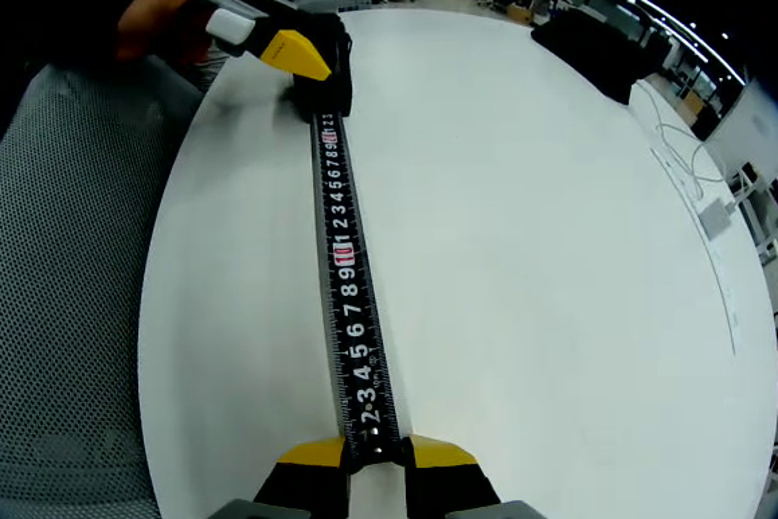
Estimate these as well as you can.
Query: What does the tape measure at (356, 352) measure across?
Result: 0.023 meters
